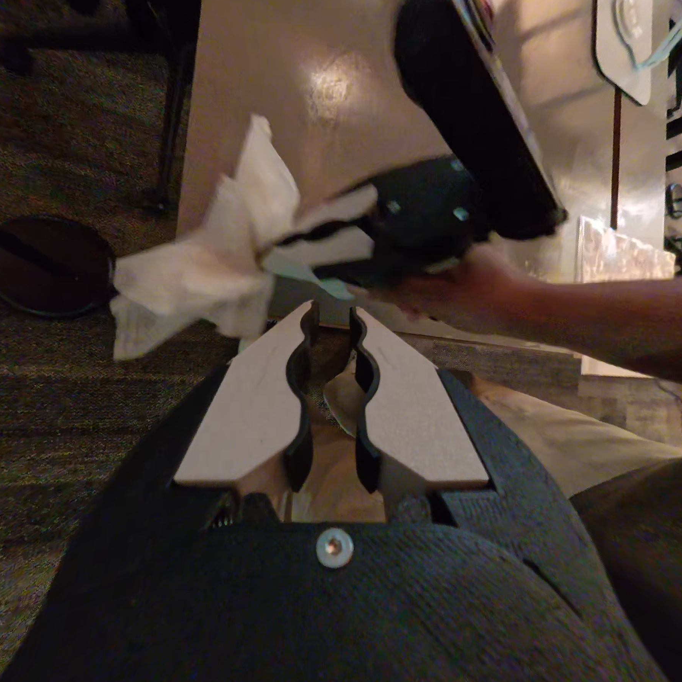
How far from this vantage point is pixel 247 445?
0.071m

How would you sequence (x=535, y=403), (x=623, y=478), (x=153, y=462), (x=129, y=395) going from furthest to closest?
1. (x=129, y=395)
2. (x=535, y=403)
3. (x=623, y=478)
4. (x=153, y=462)

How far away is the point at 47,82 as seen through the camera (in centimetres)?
73.0

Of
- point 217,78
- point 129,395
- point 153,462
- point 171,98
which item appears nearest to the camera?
point 153,462

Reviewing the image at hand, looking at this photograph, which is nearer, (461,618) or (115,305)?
(461,618)

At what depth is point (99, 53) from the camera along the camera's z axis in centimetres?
77.4

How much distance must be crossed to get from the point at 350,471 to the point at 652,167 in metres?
0.723

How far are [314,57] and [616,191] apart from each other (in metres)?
0.508

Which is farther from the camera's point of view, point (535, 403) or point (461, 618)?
point (535, 403)

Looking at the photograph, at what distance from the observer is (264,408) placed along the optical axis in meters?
0.081

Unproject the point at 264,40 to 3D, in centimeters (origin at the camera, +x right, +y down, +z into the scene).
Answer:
(-6.3, -24.5, 24.9)

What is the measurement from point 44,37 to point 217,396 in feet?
3.454

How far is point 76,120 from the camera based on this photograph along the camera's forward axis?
0.753 m

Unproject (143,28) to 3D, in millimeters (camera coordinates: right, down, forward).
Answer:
(-328, -521, 506)

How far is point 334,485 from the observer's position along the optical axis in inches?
12.74

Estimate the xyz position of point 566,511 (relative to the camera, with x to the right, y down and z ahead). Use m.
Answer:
(0.043, 0.033, 0.060)

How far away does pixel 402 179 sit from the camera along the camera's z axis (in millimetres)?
194

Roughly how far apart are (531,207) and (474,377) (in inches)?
9.79

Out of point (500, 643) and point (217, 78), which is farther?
point (217, 78)

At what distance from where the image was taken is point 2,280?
2.257 feet

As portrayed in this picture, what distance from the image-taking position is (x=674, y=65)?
5.954 feet

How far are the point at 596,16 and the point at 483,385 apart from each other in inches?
23.36

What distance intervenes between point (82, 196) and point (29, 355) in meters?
0.404
